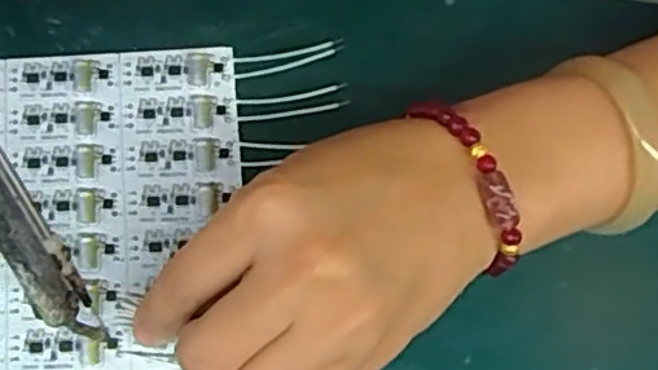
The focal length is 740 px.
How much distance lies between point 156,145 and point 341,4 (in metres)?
0.10

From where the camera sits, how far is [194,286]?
226 mm

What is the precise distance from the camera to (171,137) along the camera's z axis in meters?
0.29

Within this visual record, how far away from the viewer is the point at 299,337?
8.42 inches

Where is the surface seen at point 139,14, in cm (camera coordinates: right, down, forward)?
(-7.9, -7.1, 29.9)

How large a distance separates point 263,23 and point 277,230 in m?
0.13

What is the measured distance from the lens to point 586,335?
0.30 m

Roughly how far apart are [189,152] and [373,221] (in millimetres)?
101

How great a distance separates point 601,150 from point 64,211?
187mm

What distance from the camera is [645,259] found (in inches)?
12.37

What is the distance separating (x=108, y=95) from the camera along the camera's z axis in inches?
11.38

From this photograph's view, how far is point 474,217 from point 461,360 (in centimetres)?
7.2

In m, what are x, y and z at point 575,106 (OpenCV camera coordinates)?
(0.074, -0.024, 0.255)

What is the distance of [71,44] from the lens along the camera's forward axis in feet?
0.95

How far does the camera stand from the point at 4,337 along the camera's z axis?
0.26 meters

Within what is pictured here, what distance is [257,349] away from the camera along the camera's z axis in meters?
0.21

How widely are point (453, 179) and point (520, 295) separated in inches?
3.19

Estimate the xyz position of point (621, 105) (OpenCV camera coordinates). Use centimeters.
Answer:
(8.8, -2.4, 25.8)
